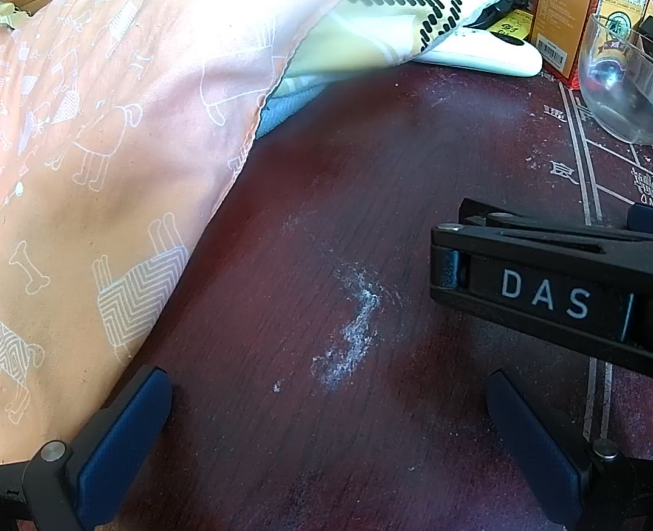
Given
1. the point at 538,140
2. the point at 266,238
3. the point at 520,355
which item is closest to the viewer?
the point at 520,355

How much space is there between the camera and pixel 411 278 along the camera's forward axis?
0.125 metres

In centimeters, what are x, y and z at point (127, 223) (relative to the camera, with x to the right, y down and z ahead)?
(-6.7, -1.4, 11.3)

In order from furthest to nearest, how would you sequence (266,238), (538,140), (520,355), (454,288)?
(538,140), (266,238), (520,355), (454,288)

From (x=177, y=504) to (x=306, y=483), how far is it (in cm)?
3.7

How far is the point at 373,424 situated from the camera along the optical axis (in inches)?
3.84

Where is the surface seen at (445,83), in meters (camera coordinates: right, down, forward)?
(0.072, -0.111, 0.201)

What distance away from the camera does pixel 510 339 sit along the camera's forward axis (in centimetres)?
11.1

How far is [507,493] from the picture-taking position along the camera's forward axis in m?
0.082

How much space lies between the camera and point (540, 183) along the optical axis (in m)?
0.153

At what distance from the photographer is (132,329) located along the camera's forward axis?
0.349 feet

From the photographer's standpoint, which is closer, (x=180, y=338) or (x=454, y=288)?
(x=454, y=288)

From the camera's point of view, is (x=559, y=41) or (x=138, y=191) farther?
(x=559, y=41)

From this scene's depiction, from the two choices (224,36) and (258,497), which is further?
(224,36)

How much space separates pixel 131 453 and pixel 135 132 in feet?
0.328

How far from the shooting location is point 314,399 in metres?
0.102

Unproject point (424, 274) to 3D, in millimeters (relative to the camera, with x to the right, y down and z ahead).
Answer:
(34, 3, 126)

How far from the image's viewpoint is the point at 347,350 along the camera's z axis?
0.363 feet

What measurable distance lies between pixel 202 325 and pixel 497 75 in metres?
0.237

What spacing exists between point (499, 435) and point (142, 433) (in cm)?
9.3

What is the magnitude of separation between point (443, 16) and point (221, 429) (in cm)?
23.0

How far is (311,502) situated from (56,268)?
0.358 feet

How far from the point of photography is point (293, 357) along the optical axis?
10.9cm
